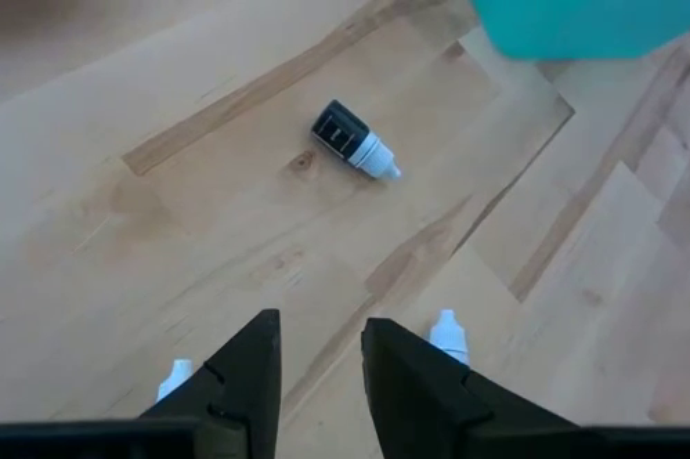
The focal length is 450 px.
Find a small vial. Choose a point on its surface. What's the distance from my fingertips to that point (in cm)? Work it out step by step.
Where the fingertips would meet: pixel (327, 331), depth: about 11.0 cm
Small vial: pixel (342, 132), depth: about 21.1 cm
Ahead = object depth - fingertip depth = 21.1 - 11.0 = 10.1 cm
Right of the fingertips: about 1.6 cm
Down from the fingertips: about -7.6 cm
Distance = sqrt(ahead^2 + right^2 + down^2) = sqrt(10.1^2 + 1.6^2 + (-7.6)^2) = 12.7 cm
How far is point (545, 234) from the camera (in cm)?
25.4
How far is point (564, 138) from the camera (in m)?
0.290
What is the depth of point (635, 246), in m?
0.277
